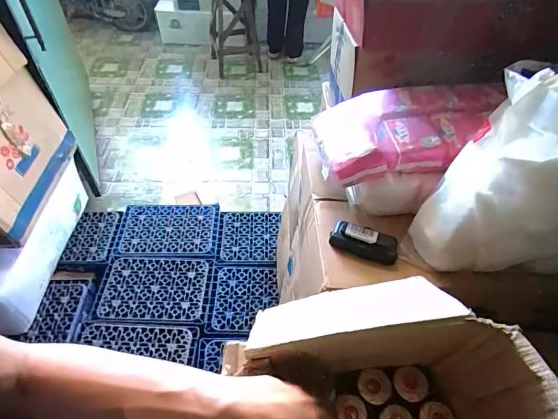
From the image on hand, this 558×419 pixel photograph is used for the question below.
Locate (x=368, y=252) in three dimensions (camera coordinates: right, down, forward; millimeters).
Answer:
(145, 70, 588)

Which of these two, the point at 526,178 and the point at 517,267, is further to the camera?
the point at 517,267

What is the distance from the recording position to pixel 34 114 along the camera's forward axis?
1.415 metres

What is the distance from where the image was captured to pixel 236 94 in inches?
108.96

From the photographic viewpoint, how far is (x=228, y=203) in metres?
1.981

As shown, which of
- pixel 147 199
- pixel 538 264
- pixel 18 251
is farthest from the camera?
pixel 147 199

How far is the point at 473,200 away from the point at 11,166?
58.04 inches

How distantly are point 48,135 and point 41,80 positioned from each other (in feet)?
0.745

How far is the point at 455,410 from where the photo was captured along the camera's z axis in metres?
0.499

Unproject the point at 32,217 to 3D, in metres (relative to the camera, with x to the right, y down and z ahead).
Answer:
(-0.918, 0.030, 1.357)

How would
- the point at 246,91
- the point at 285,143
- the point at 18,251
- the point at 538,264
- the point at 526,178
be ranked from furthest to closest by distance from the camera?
the point at 246,91, the point at 285,143, the point at 18,251, the point at 538,264, the point at 526,178

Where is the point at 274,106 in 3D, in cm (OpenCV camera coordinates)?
(-3.5, -76.4, 270.6)

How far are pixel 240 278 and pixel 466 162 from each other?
1214 millimetres

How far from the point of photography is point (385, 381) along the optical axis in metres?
0.533

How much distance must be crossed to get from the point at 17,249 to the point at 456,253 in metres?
1.421

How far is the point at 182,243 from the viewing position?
66.92 inches

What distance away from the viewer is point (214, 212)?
5.963 feet

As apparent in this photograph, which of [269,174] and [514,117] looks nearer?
[514,117]

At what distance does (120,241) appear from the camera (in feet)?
5.629

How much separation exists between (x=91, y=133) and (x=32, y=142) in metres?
0.968

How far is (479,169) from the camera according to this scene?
0.484 m

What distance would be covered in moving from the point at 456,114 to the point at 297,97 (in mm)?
2229

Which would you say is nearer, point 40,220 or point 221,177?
point 40,220
